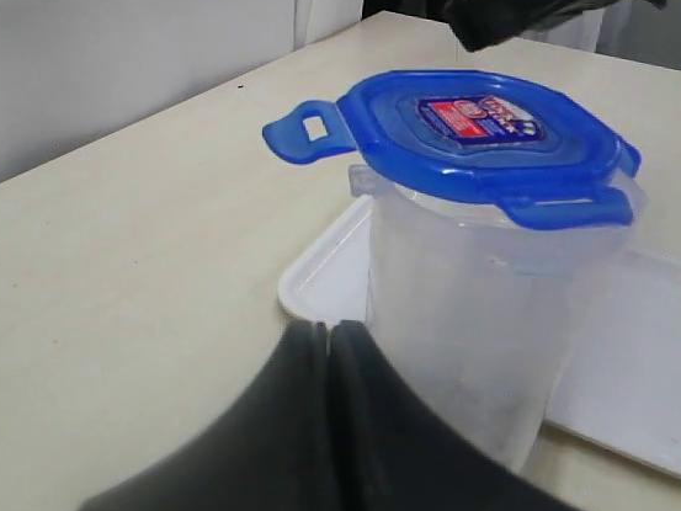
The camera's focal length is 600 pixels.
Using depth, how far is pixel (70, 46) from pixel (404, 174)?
45.3 cm

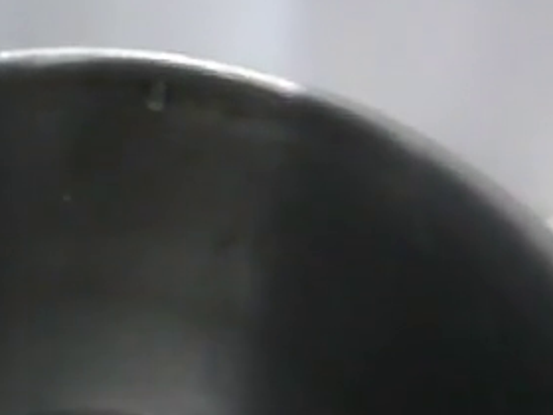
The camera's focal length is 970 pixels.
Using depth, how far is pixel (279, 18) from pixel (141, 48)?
4.0 cm

